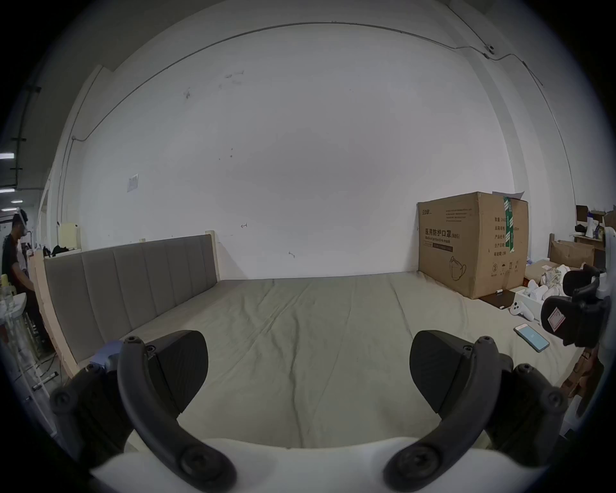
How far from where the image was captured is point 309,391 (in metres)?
0.319

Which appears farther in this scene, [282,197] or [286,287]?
[282,197]

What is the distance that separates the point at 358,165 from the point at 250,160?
775 mm

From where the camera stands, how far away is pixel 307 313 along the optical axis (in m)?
0.710

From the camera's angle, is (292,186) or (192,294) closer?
(192,294)

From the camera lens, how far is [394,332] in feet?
1.681

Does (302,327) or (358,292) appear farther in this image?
(358,292)

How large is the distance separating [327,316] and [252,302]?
39.2 cm

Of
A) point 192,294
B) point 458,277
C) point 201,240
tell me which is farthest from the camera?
point 201,240

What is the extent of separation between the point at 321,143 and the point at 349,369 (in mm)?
1287

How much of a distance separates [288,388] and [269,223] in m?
1.058

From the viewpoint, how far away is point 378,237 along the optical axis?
1209mm

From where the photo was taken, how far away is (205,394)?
283mm

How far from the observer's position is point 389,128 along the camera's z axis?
3.593 feet

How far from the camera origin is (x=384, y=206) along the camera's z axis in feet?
3.874

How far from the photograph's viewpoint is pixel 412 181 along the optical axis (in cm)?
113.8

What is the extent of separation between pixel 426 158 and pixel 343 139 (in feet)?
2.175

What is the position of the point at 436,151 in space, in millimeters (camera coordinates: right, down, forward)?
(1014, -757, 1082)

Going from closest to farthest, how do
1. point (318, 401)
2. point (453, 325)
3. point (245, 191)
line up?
point (318, 401), point (453, 325), point (245, 191)

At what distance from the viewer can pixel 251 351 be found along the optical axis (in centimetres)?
46.8

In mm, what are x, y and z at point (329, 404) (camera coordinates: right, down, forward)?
(42, 320, 281)

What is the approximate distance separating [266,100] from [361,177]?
98.4 centimetres

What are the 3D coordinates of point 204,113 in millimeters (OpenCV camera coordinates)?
(-915, -1181, 1153)
